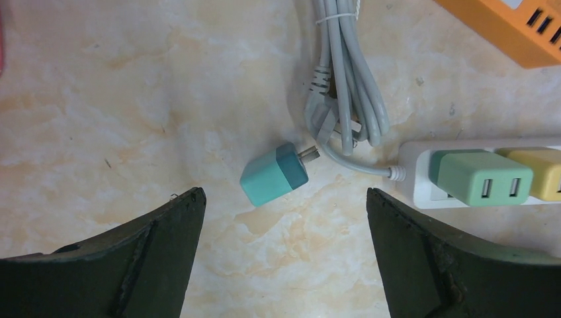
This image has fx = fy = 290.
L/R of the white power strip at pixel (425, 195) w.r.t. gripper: right
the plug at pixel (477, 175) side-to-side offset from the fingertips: 11.5 cm right
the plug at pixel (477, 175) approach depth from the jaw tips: 2.0 cm
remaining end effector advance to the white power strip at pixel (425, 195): 4.0 cm
